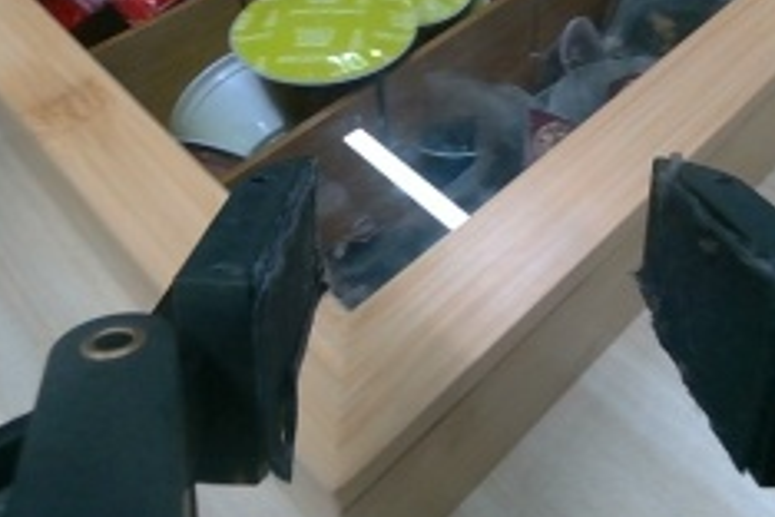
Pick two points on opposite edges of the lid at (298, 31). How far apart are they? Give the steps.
Actual size ≈ 5.3 cm
Edge pixels: (233, 31), (415, 31)
Size in pixels = 415 − 233 = 182 px
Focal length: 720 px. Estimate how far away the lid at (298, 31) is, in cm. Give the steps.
Distance = focal length × actual size ÷ size in pixels = 720 × 5.3 ÷ 182 = 21.0 cm
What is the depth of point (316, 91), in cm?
20.0
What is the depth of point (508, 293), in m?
0.14
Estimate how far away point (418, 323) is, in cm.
13.7
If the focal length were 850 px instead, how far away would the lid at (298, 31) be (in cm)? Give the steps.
Distance = focal length × actual size ÷ size in pixels = 850 × 5.3 ÷ 182 = 24.8 cm
